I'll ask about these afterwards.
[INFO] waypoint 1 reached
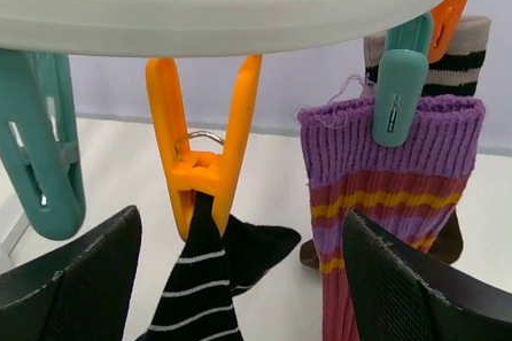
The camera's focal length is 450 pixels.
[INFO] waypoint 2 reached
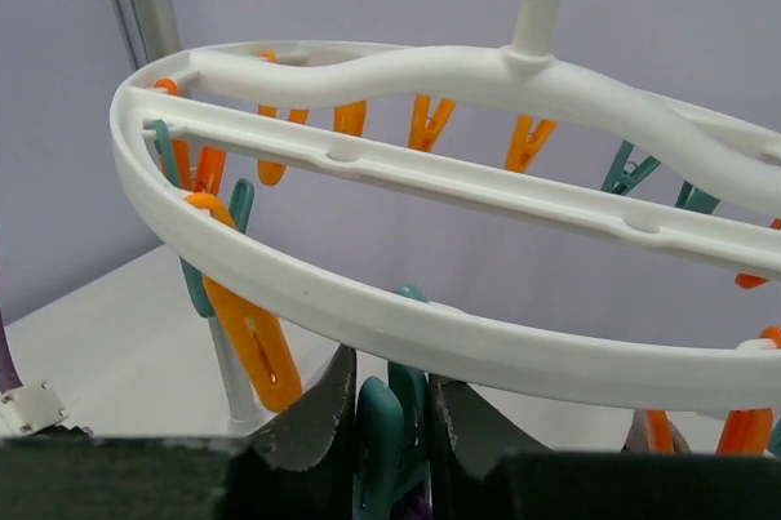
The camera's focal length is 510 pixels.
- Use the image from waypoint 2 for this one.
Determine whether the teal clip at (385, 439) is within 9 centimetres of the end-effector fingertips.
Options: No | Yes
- Yes
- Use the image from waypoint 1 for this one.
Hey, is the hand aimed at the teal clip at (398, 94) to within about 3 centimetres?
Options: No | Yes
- No
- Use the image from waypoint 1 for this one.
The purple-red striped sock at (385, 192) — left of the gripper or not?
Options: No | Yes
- No
